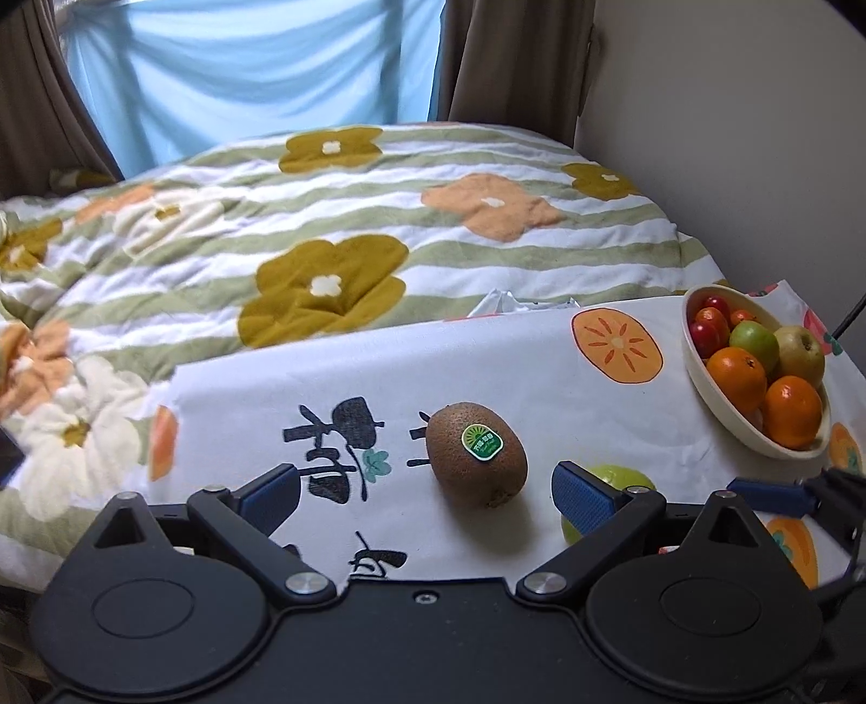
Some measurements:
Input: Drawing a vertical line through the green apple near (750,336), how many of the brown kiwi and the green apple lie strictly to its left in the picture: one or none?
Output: One
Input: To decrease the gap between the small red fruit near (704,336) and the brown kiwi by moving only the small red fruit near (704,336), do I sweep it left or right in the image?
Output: Left
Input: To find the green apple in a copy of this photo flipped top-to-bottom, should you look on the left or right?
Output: Right
